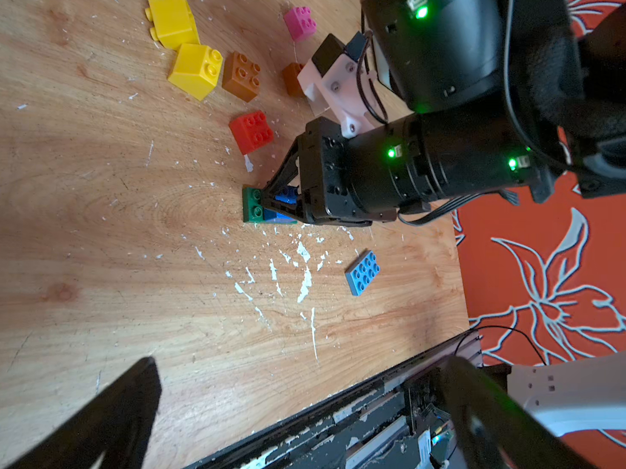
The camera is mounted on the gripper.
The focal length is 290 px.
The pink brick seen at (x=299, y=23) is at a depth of 14.5 in.
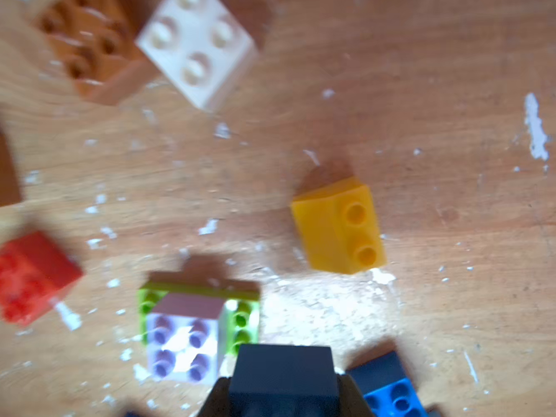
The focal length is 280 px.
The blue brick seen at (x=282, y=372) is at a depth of 3.1 in.
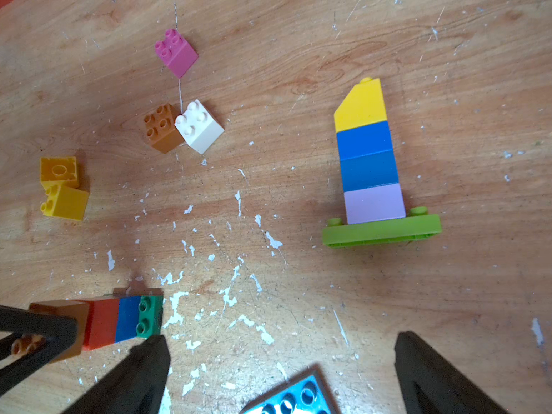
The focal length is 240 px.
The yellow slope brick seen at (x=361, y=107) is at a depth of 6.2 in.
